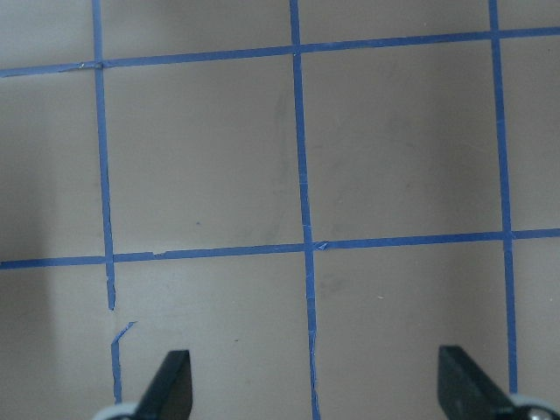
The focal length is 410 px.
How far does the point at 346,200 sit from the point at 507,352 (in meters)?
0.259

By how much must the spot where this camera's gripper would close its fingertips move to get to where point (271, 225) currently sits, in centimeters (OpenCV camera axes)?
(-2.4, -4.1, 32.0)

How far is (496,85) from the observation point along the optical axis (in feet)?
1.540

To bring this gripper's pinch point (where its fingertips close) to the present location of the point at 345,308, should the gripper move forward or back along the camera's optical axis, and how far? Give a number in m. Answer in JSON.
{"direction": "forward", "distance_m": 0.318}

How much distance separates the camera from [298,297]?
480 mm

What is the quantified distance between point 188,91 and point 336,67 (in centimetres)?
17.6

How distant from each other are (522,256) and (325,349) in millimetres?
254

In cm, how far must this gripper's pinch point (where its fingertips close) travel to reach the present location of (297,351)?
33.8

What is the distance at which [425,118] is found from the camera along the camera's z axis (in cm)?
47.3

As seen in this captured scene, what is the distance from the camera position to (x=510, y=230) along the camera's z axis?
1.544 ft

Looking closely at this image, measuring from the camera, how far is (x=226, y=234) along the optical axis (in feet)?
1.580

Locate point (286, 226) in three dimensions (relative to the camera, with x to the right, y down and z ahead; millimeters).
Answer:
(6, 18, 479)

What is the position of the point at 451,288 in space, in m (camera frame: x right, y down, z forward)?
(0.198, 0.090, 0.474)

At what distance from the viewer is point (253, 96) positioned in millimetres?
479

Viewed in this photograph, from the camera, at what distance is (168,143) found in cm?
48.3

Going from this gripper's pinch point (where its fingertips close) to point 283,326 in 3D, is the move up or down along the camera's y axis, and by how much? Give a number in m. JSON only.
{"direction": "down", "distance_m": 0.079}

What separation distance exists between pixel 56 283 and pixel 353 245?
35.9 centimetres

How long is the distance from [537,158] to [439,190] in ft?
0.387

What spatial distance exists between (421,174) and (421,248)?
0.086 m

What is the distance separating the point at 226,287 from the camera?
482 mm

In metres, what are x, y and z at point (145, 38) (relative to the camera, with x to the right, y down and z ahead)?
(-0.161, -0.206, 0.483)

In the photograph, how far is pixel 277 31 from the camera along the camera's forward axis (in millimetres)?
477
